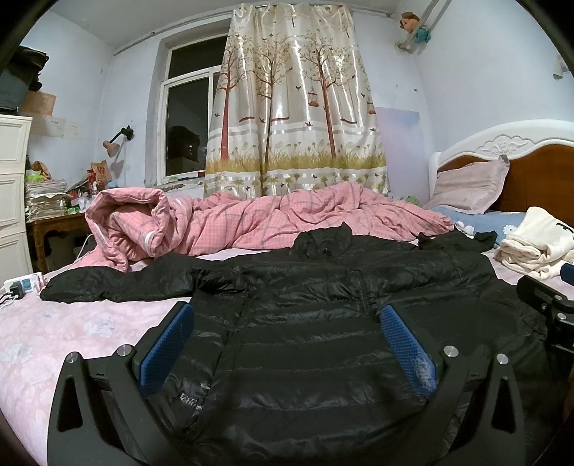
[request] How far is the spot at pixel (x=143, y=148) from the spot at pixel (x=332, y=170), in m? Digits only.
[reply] 1.449
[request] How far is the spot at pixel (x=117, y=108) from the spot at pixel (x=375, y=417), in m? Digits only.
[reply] 2.357
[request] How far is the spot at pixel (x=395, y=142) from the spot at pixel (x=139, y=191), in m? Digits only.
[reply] 1.557
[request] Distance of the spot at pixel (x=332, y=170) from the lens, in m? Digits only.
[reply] 1.305
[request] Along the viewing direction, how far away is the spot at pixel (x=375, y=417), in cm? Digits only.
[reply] 10.2
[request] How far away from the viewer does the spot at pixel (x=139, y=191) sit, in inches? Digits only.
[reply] 20.1
